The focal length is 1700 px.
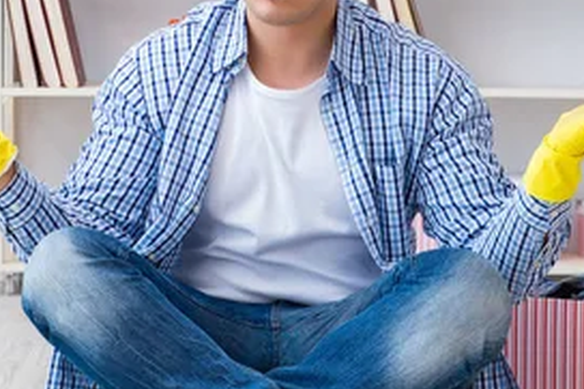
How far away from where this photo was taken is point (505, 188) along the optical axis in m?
2.27

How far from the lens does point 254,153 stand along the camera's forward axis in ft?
7.55

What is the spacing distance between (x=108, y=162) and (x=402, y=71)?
0.42 metres

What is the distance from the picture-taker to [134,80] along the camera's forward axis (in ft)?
7.67

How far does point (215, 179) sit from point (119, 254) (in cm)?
20

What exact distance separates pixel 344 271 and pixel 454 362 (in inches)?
10.5

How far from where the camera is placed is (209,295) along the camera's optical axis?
2.31 metres

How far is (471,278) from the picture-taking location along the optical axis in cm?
213

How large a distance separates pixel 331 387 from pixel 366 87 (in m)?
0.42

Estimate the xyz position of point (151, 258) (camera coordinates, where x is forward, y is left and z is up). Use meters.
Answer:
(2.29, 0.19, -0.09)

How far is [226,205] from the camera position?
2307mm

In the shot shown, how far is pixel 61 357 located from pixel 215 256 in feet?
0.83

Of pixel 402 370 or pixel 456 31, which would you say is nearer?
pixel 402 370

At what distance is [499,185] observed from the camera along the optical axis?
2.26m

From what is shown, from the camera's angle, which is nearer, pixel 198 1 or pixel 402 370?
pixel 402 370

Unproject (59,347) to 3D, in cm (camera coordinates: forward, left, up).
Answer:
(219, 30, -19)

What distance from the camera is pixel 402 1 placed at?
13.1 feet

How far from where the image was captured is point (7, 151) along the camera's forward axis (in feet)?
6.97

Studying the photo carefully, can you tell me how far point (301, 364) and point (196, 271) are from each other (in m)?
0.24

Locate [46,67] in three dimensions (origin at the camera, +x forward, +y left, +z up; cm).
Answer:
(400, 58, 30)

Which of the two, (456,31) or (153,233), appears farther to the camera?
(456,31)
